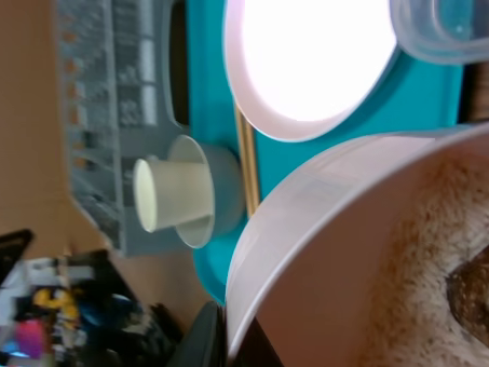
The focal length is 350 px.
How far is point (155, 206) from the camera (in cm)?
34.3
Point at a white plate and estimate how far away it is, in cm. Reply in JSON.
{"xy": [310, 49], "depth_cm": 25.8}
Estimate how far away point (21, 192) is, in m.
0.903
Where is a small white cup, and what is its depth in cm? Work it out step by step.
Pixel: (174, 189)
Edge pixels: (171, 160), (175, 225)
Size in pixels = sqrt((175 - 171)^2 + (225 - 160)^2) = 65 px
True size: about 6.7 cm
Depth = focal length * true size / size in pixels = 350 * 6.7 / 65 = 36.1 cm
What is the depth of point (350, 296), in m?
0.132
